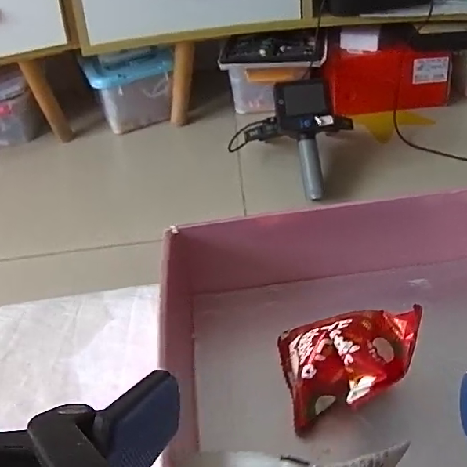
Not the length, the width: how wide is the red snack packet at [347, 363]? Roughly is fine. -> I'd estimate 0.04 m.
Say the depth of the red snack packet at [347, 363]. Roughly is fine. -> Close to 0.22 m.
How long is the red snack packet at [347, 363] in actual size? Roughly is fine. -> Roughly 0.05 m.
